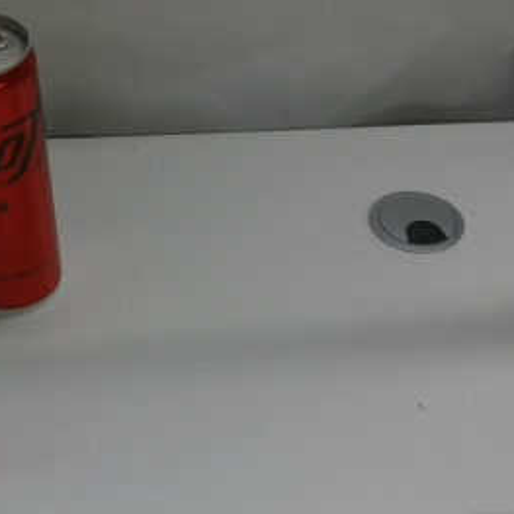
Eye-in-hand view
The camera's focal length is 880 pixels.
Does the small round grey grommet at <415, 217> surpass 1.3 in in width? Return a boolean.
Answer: true
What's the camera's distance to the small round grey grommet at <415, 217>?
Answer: Estimated at 0.544 m.
